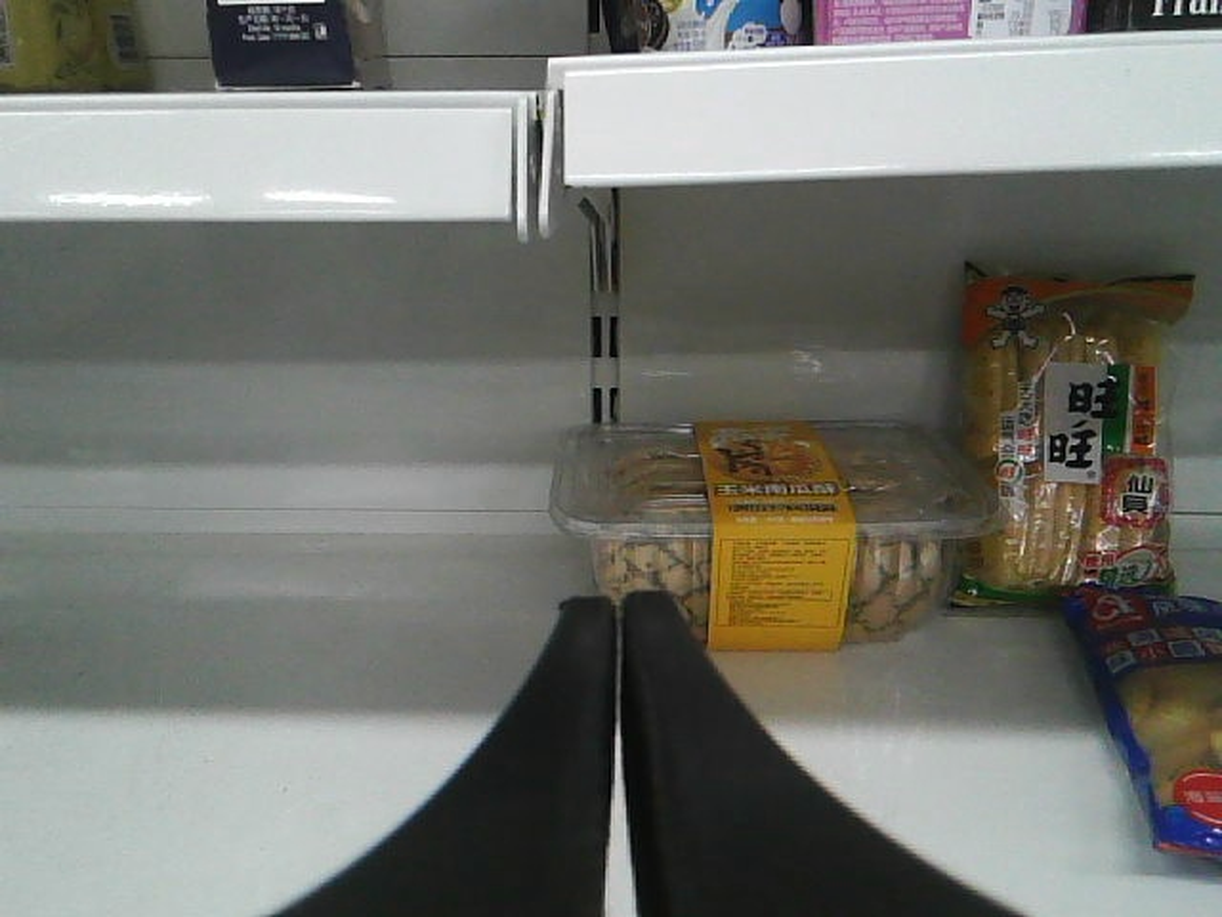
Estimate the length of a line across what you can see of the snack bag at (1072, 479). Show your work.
Physical size: about 17.7 cm
Edge pixels: (1069, 588), (1078, 282)
Size in pixels = sqrt((1078 - 1069)^2 + (588 - 282)^2) = 306 px
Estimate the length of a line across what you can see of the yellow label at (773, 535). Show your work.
Physical size: about 7.1 cm
Edge pixels: (712, 539), (855, 530)
Size in pixels = sqrt((855 - 712)^2 + (539 - 530)^2) = 143 px
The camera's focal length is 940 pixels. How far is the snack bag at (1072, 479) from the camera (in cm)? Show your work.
Distance = focal length * physical size / size in pixels = 940 * 17.7 / 306 = 54.4 cm
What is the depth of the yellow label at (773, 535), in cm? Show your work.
Distance = focal length * physical size / size in pixels = 940 * 7.1 / 143 = 46.7 cm
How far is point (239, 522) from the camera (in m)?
0.671
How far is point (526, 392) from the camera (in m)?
0.627
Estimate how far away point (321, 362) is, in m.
0.627
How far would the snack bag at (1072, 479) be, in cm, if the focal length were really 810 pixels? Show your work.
Distance = focal length * physical size / size in pixels = 810 * 17.7 / 306 = 46.9 cm
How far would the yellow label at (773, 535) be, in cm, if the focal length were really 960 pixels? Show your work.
Distance = focal length * physical size / size in pixels = 960 * 7.1 / 143 = 47.7 cm
